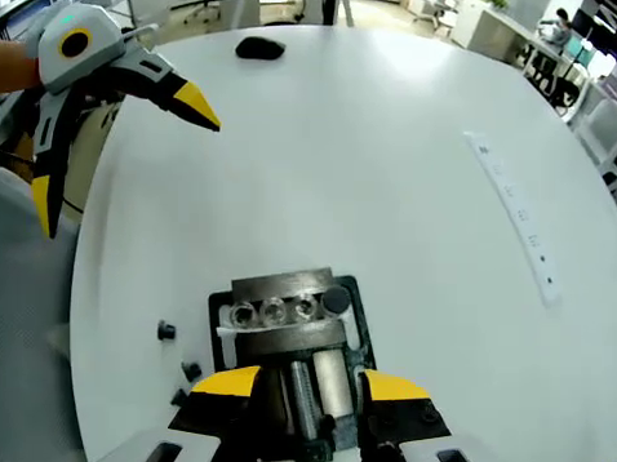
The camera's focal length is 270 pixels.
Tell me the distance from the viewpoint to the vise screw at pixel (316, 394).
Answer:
From the lens, the vise screw at pixel (316, 394) is about 18.4 centimetres away.
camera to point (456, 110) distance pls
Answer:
The distance from the camera to point (456, 110) is 42.5 centimetres.
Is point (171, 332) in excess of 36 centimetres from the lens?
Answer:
no
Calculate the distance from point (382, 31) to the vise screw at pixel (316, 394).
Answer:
In the real scene, point (382, 31) and the vise screw at pixel (316, 394) are separated by 80.9 centimetres, point to point.
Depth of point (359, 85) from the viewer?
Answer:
Along the camera's viewing axis, point (359, 85) is 41.8 centimetres out.
